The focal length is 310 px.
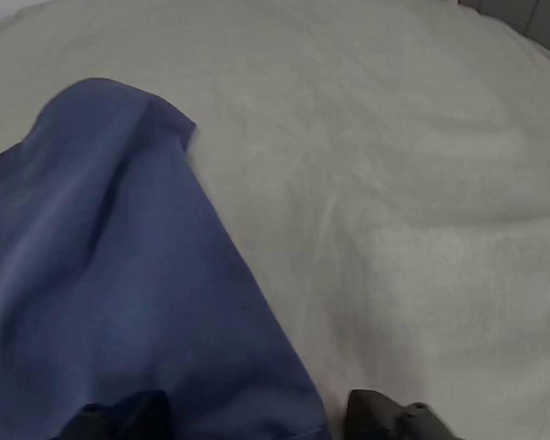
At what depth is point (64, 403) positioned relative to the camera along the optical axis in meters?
0.086

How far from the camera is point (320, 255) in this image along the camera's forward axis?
0.116m

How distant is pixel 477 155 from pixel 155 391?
20.3cm

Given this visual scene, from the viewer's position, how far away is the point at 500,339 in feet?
0.325

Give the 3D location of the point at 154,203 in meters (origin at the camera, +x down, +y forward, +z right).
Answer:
(-0.008, 0.124, -0.050)

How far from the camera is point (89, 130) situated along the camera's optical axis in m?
0.142

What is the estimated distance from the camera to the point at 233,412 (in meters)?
0.087

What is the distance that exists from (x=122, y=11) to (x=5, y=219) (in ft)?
1.109

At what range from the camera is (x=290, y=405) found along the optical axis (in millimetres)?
88

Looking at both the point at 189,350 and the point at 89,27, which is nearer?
the point at 189,350

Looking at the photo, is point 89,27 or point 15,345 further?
point 89,27

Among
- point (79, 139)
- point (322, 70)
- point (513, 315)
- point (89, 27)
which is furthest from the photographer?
point (89, 27)

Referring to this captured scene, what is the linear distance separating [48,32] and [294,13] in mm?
326

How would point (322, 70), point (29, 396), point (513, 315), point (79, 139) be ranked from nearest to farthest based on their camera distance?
point (29, 396) < point (513, 315) < point (79, 139) < point (322, 70)

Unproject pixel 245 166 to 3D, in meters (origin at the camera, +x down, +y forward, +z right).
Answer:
(-0.025, 0.141, -0.013)

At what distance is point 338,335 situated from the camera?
0.324 ft

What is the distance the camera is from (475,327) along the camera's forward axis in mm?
102

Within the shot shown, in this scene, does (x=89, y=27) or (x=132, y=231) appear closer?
(x=132, y=231)

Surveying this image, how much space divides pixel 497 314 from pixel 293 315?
0.088m

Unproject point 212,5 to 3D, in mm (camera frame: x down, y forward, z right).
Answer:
(-254, 310, -70)

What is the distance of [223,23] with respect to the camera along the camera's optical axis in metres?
0.262

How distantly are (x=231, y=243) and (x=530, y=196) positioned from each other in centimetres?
17.3

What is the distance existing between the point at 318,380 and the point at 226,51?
0.226m
